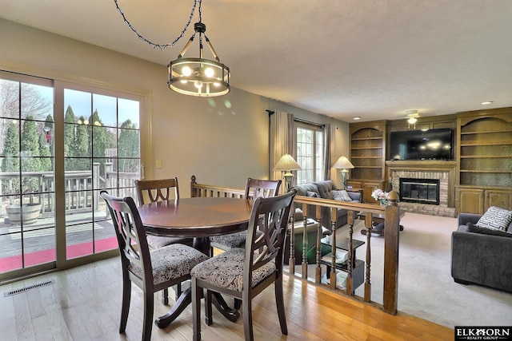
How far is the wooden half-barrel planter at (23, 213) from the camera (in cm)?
248.2
